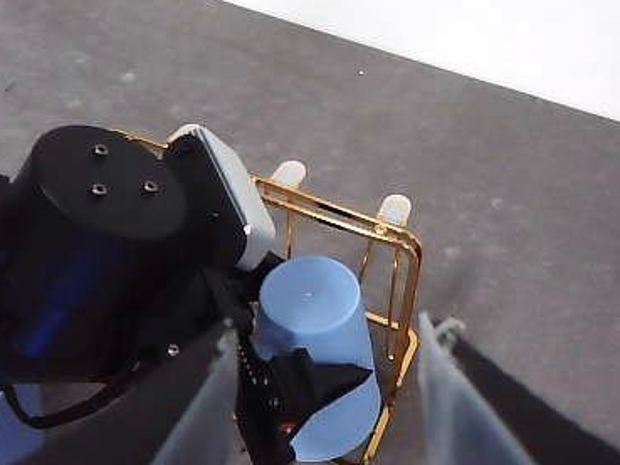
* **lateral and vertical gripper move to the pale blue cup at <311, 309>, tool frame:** Left 1.1 cm / down 8.4 cm
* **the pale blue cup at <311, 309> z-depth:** 30.9 cm
